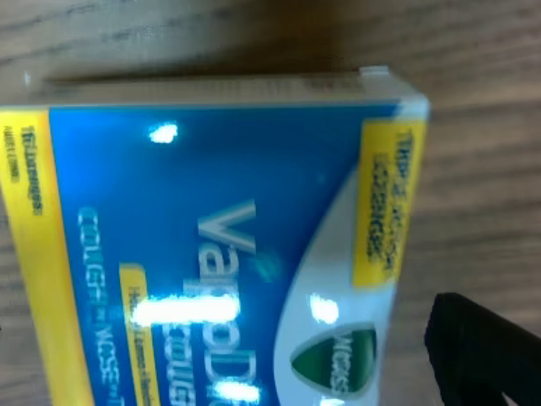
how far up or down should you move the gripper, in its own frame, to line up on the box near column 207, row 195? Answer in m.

The box near column 207, row 195 is 0.028 metres up.

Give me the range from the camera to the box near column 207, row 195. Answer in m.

The camera is 0.085 metres from the box near column 207, row 195.

